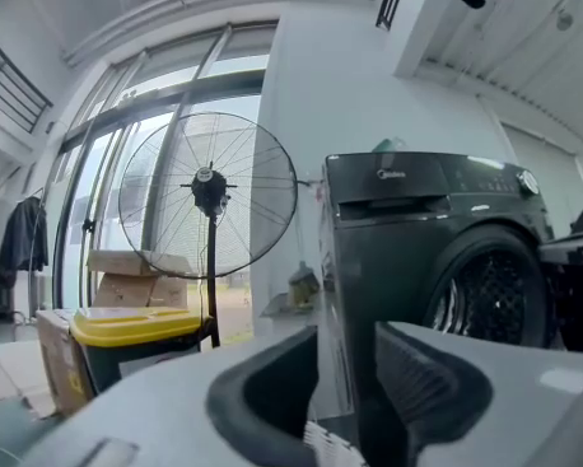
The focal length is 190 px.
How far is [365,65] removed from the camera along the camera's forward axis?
1348 mm

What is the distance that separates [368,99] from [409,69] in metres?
0.657

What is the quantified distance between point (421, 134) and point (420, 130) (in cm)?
3.8

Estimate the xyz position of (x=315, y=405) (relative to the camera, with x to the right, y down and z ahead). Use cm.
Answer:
(6.1, 75.5, 68.0)

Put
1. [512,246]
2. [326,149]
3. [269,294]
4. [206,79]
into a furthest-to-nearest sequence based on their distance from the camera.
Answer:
[206,79], [326,149], [269,294], [512,246]

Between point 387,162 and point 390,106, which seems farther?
point 390,106

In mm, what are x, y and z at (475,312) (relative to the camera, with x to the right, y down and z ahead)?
(664, 309, 477)

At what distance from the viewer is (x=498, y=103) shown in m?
1.191

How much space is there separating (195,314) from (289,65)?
1920 mm

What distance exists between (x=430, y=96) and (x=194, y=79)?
8.298ft

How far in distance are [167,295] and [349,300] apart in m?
1.087

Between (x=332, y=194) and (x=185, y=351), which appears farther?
(x=185, y=351)

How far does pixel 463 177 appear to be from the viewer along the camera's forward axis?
25.2 centimetres

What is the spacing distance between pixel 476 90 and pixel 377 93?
4.704 feet

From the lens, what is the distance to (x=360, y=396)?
221 millimetres

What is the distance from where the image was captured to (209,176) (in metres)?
0.816

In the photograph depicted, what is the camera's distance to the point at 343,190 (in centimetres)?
28.2

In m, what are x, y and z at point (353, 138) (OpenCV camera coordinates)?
(0.393, -0.653, 1.168)

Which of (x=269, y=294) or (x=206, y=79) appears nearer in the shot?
(x=269, y=294)

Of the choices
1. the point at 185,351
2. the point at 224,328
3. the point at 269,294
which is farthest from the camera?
the point at 224,328

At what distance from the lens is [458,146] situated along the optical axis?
1.089 metres

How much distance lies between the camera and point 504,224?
0.738 feet

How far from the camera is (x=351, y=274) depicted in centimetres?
25.4
